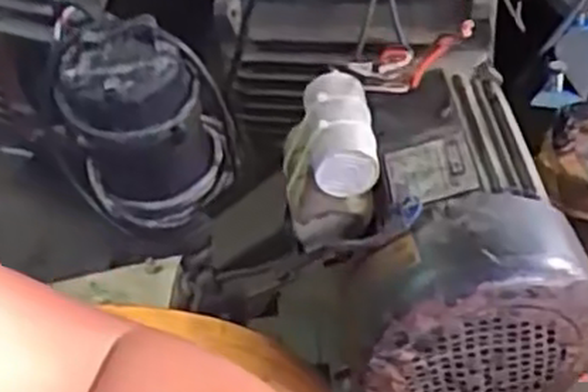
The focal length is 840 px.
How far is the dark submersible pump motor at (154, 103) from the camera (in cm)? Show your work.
Endpoints: (146, 14), (147, 229)
Actual size ≈ 25.3 cm
Apparent size = sqrt((147 - 146)^2 + (229 - 14)^2) = 215 px
Depth = focal length * actual size / apparent size = 840 * 25.3 / 215 = 98.8 cm
